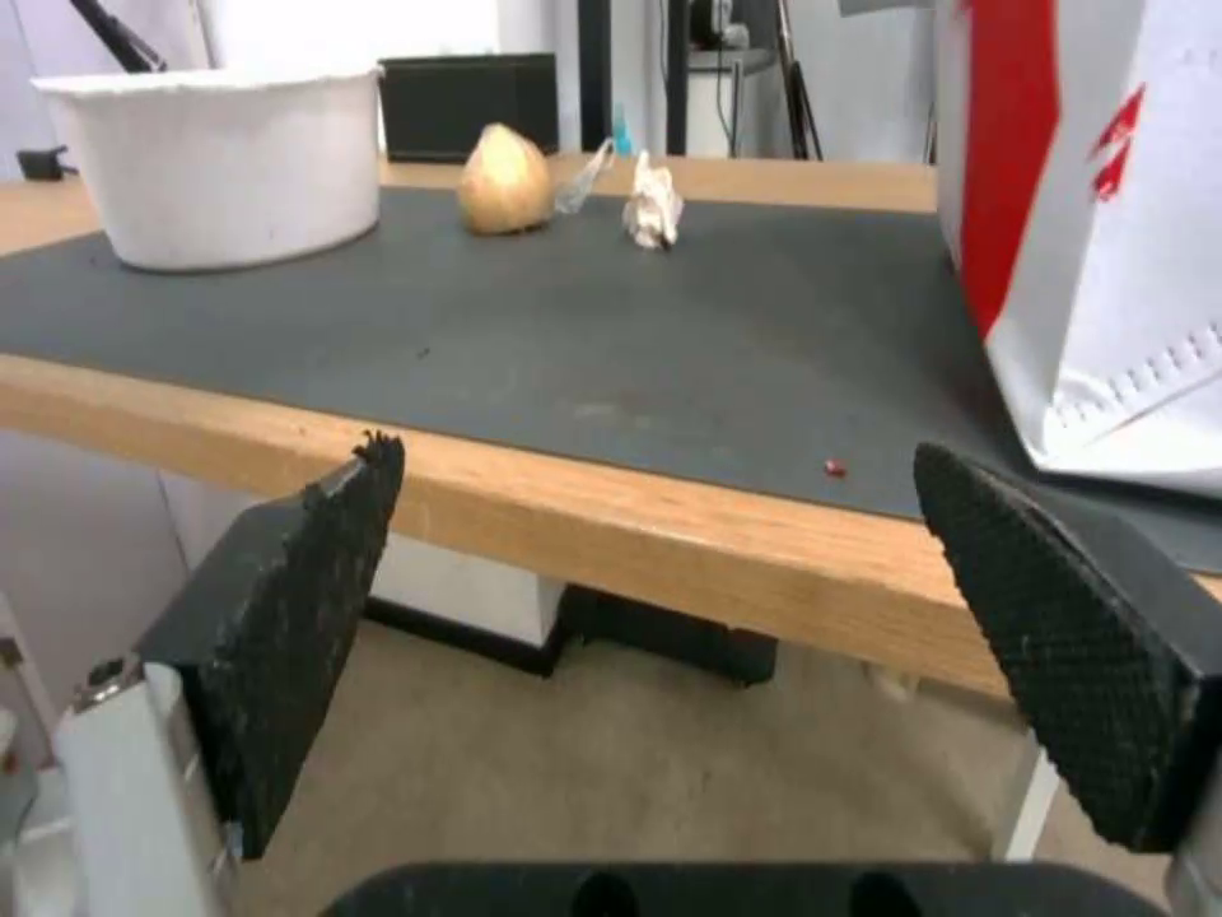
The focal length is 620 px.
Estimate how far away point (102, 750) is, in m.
0.065
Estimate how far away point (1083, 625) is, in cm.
8.2
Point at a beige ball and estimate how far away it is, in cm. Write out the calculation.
Location: (507, 192)
Opposite edges: (458, 187), (548, 169)
Size in the image = √((548 - 458)² + (187 - 169)²) = 92 px
Actual size ≈ 7.2 cm
Distance from the camera = focal length · actual size / size in the image = 620 · 7.2 / 92 = 48.5 cm
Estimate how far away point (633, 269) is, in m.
0.414
